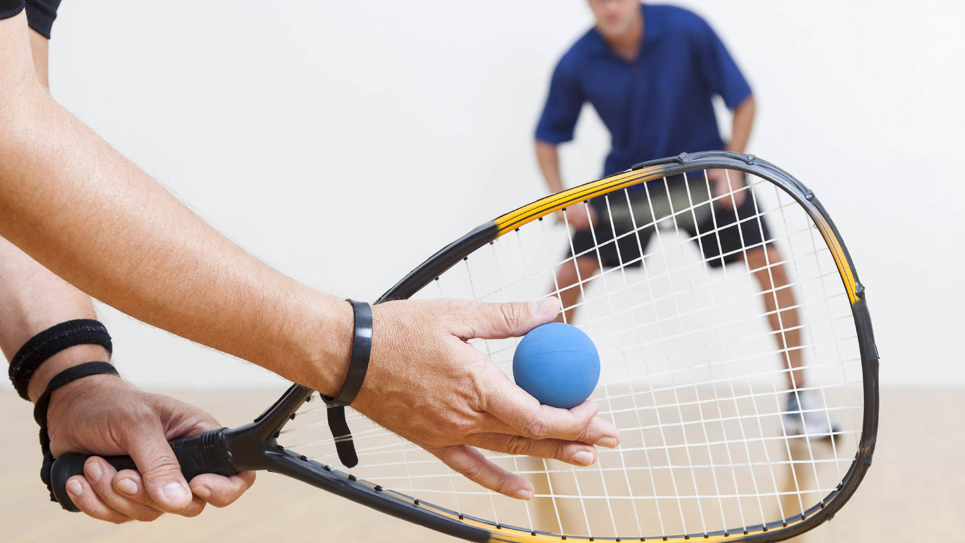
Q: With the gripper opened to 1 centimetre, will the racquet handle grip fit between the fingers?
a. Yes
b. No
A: b
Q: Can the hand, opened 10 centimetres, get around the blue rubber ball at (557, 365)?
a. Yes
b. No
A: a
